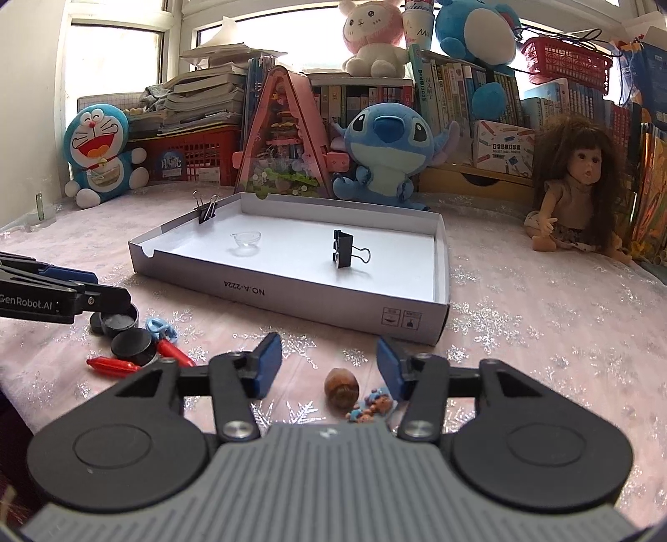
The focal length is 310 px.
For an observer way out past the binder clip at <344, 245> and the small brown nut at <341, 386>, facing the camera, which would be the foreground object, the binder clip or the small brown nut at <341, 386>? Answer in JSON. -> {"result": "the binder clip"}
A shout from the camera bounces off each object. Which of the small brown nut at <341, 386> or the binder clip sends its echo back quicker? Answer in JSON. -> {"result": "the small brown nut"}
